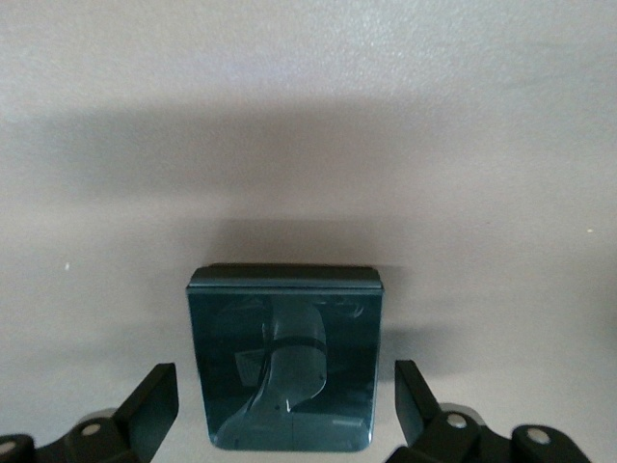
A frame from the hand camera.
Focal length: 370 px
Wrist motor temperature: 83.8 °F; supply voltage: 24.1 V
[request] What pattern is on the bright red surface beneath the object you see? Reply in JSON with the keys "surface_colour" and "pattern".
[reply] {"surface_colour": "pale grey or off-white, not bright red", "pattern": "none, it looks plain"}
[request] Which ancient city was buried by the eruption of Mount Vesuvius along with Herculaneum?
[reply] Pompeii
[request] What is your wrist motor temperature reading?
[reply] 83.8 °F
[request] Determine the vertical component, in the gripper camera image, of the spot at (284, 355)'s offset from the gripper's pointing line. I need it in cm. Return JSON. Count down as positive.
[reply] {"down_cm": -1.6}
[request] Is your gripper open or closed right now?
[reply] It's open.
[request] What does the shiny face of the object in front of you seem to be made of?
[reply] It seems to be made of glass or glossy plastic.
